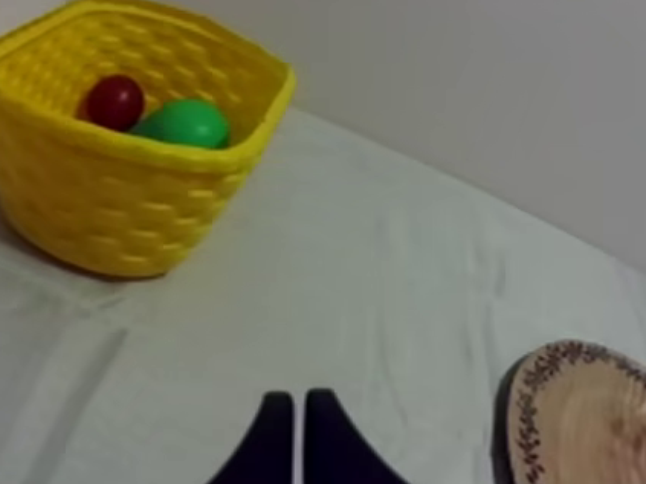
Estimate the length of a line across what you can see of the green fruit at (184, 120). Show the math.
Actual span: about 6.3 cm
Edges: (146, 115), (229, 127)
Apparent span = sqrt((229 - 146)^2 + (127 - 115)^2) = 84 px
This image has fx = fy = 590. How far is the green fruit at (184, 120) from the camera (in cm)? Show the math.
Depth = focal length * actual span / apparent span = 590 * 6.3 / 84 = 44.2 cm
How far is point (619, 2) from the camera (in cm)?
50.8
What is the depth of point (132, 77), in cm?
45.6
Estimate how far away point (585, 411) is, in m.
0.407
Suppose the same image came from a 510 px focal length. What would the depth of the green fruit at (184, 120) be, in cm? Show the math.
Depth = focal length * actual span / apparent span = 510 * 6.3 / 84 = 38.2 cm
